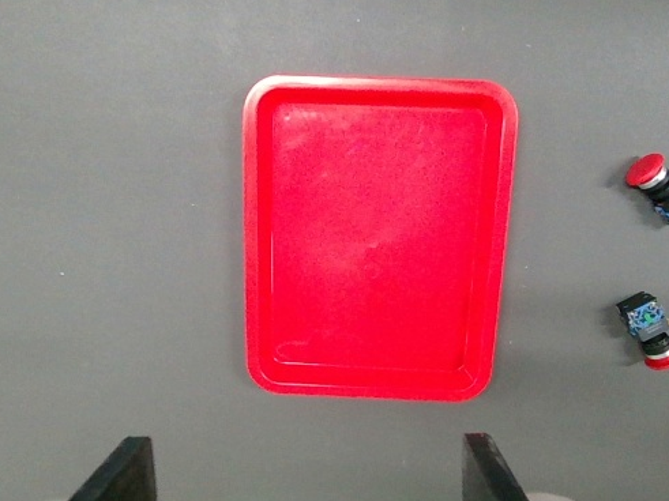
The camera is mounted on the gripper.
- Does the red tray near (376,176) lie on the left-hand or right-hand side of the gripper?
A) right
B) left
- A
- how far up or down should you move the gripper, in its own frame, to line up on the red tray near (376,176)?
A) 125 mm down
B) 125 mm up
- B
